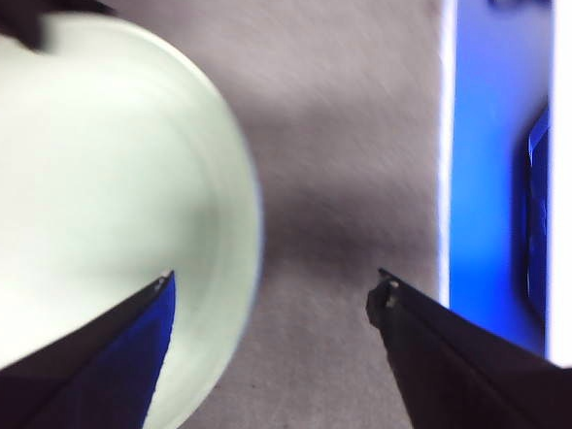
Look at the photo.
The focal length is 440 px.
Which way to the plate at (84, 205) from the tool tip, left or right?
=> left
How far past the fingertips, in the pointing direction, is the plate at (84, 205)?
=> 10.1 cm
